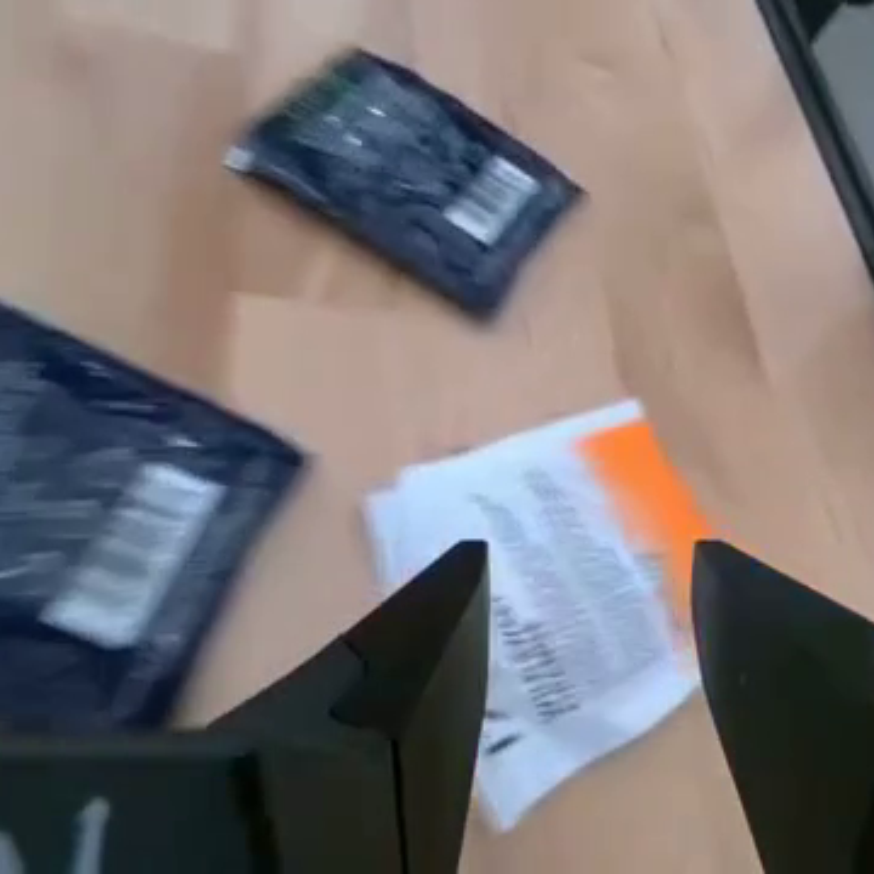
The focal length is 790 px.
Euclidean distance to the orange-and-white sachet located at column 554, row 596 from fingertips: 5 cm
